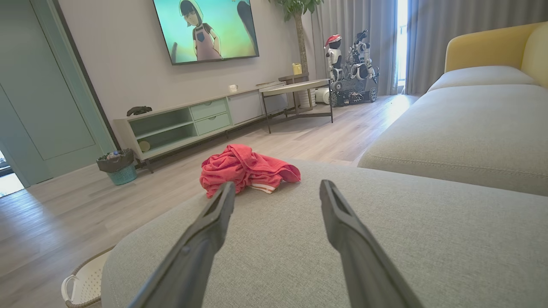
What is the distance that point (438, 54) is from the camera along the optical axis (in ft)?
9.072

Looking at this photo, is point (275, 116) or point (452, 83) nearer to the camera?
point (452, 83)

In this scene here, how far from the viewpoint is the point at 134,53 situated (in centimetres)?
188.9

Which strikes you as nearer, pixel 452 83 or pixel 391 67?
pixel 452 83

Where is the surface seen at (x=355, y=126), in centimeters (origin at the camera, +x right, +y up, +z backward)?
(79.7, 43.8, -206.2)

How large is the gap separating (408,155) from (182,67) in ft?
7.804

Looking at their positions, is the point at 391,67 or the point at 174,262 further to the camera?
the point at 391,67

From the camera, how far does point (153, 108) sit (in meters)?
2.049

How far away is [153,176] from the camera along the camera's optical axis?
69.78 inches

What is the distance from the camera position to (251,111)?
8.501ft

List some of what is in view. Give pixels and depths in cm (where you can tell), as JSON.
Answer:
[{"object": "TV cabinet", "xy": [193, 124], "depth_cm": 208.3}, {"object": "side table", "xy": [296, 92]}]

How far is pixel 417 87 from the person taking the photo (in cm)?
306.9

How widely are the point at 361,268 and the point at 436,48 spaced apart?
3.848 meters

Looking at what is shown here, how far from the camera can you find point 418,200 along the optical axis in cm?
30.7

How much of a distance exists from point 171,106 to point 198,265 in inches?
87.19

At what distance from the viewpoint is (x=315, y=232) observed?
28.6 centimetres

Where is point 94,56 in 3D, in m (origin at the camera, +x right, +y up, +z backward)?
(-1.490, 0.953, -1.678)

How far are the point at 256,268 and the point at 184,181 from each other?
4.769ft
